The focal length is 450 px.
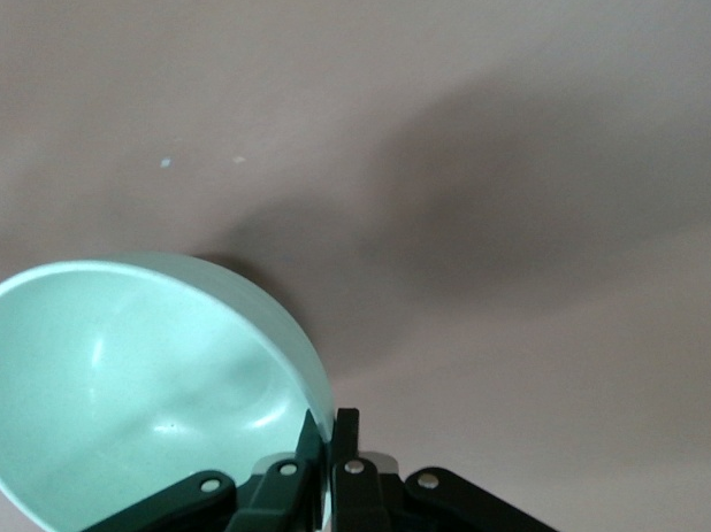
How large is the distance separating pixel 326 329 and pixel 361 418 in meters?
0.08

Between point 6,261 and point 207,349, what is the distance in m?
0.31

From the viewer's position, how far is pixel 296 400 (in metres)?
0.19

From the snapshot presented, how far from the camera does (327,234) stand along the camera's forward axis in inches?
11.00

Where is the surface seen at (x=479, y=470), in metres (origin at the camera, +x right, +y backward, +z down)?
(0.090, -0.320, 0.150)

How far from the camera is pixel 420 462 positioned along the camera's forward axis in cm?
33.5

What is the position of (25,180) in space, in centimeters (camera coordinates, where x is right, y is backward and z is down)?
(-25.2, -34.2, -6.5)

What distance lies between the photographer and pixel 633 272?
0.23 m

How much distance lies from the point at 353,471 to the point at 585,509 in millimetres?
270

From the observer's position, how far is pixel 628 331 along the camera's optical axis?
24.2cm

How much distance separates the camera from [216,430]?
0.19m

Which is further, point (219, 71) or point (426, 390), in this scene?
point (426, 390)

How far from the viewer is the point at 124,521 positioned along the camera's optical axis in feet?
0.32

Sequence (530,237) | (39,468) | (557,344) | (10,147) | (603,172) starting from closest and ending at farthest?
1. (39,468)
2. (603,172)
3. (530,237)
4. (557,344)
5. (10,147)

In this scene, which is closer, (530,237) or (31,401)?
(31,401)

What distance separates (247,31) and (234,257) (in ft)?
0.47

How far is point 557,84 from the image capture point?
0.669 ft

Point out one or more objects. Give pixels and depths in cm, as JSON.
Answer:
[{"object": "green bowl", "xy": [142, 384], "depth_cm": 18.7}]
